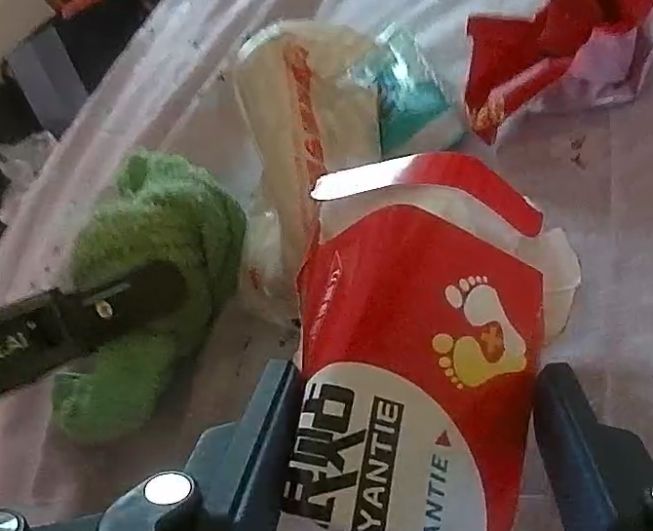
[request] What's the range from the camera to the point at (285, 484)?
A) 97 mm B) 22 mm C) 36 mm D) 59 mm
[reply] A
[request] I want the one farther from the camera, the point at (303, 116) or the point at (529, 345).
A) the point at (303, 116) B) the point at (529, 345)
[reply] A
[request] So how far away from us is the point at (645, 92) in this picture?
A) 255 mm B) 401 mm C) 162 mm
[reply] C
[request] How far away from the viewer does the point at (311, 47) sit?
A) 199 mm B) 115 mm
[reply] A
